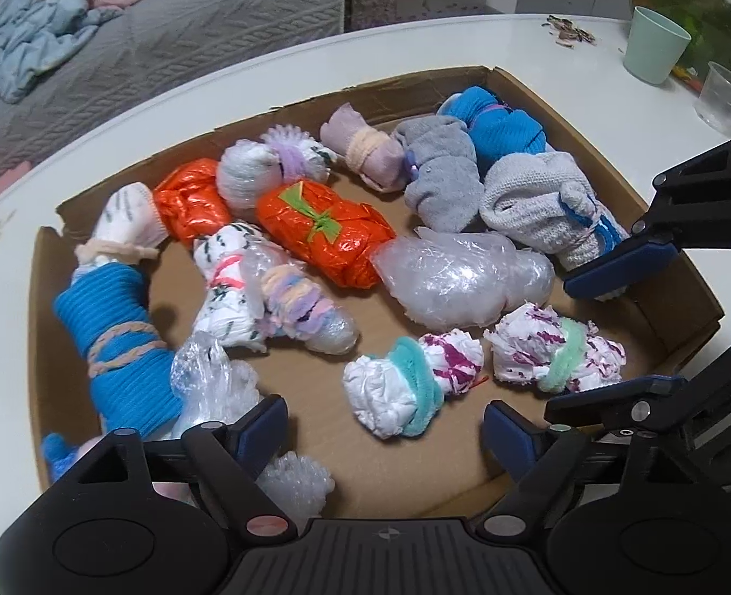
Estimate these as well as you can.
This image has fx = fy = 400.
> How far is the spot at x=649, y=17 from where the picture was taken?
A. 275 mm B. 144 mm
A.
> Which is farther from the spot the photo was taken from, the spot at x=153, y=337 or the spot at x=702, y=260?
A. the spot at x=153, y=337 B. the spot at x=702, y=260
B.
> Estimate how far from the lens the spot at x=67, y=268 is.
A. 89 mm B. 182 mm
B.
